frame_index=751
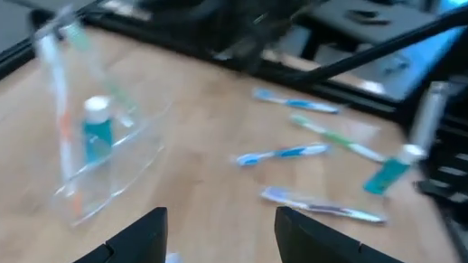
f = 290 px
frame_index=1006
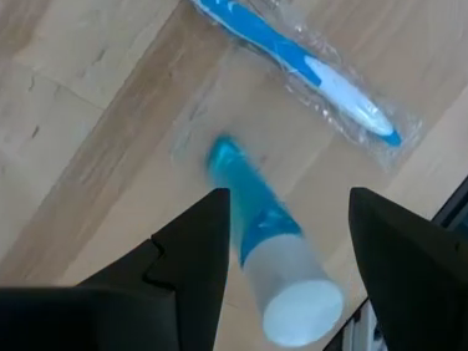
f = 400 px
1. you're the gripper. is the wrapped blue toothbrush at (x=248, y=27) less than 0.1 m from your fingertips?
yes
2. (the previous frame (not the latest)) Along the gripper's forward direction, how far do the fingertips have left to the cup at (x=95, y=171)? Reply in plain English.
The axial distance from the jaws to the cup at (x=95, y=171) is 0.249 m.
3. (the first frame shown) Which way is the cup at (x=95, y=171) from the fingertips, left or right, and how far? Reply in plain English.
The off-center distance of the cup at (x=95, y=171) from the gripper centerline is 0.134 m left.
